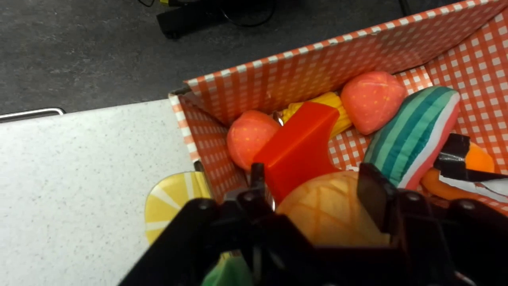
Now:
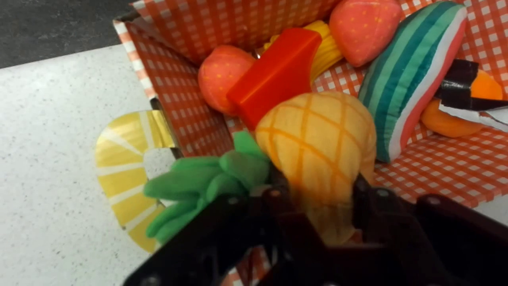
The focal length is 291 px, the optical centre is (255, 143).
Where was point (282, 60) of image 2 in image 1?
[305, 130]
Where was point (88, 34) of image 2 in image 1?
[99, 71]
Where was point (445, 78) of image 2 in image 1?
[442, 150]
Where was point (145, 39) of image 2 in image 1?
[190, 107]
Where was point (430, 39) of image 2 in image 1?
[429, 116]
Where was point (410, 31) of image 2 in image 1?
[412, 108]
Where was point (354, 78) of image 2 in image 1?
[362, 141]
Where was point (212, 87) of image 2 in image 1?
[240, 148]
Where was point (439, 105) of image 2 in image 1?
[439, 175]
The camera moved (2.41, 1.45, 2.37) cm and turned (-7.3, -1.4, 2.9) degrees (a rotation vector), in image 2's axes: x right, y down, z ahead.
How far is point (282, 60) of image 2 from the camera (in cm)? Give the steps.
Same point in image 1: (305, 130)
Lens distortion: small
Without the rotation = (305, 130) rotated by (7.3, 1.4, -2.9) degrees = (311, 90)
Disparity in y = 90 - 60 = 30 px
Pixels from centre = 90 - 143 = -53 px
Depth = (focal length · move down - pixels from centre · move ahead) / disparity = (291 · 1.45 - (-53) · 2.37) / 30 = (421.95 - (-125.61)) / 30 = 547.56 / 30 = 18.3 cm
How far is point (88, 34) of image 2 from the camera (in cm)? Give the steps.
Same point in image 1: (99, 71)
Lens distortion: small
Without the rotation = (99, 71) rotated by (7.3, 1.4, -2.9) degrees = (98, 40)
Disparity in x = 98 - 88 = 10 px
Pixels from centre = 98 - 255 = -157 px
Depth = (focal length · move right - pixels from centre · move ahead) / disparity = (291 · 2.41 - (-157) · 2.37) / 10 = (701.31 - (-372.09)) / 10 = 1073.4 / 10 = 107.3 cm
